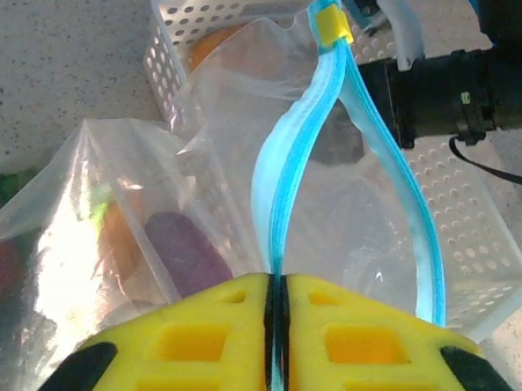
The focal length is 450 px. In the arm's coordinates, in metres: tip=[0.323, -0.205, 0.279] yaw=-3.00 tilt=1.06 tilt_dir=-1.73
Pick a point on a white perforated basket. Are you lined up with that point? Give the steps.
White perforated basket: pixel (487, 274)
Where the gripper would land if lowered vertically: (94, 355)
Gap right in the image ≈ 0.336 m
Gap up in the image ≈ 0.077 m
Image right, in the arm's axes = (cos(yaw), sin(yaw)) = (cos(-3.00), sin(-3.00)) = (-0.990, -0.141)
Image up, in the arm's axes = (-sin(yaw), cos(yaw)) = (0.141, -0.990)
Move = gap right * image right + gap up * image up = 0.336 * (-0.990, -0.141) + 0.077 * (0.141, -0.990) = (-0.322, -0.124) m
New position = tip + move = (0.323, -0.205) + (-0.322, -0.124) = (0.001, -0.329) m
Distance to move = sqrt((-0.322)^2 + (-0.124)^2) = 0.345 m
Lined up (within 0.02 m)? 0.345 >= 0.02, so no
